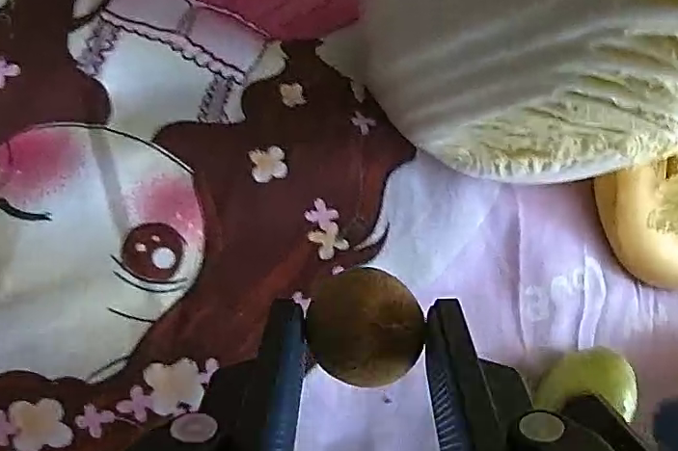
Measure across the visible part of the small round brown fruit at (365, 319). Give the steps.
Real size ~ 2.5 cm
Edge pixels: (365, 267), (365, 387)
Size in pixels = 387 - 267 = 120 px
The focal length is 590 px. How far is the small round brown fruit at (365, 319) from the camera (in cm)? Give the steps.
Depth = focal length * real size / size in pixels = 590 * 2.5 / 120 = 12.3 cm
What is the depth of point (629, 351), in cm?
24.9
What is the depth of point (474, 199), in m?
0.235
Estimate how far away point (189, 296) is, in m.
0.170
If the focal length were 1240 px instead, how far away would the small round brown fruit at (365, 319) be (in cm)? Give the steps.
Depth = focal length * real size / size in pixels = 1240 * 2.5 / 120 = 25.8 cm
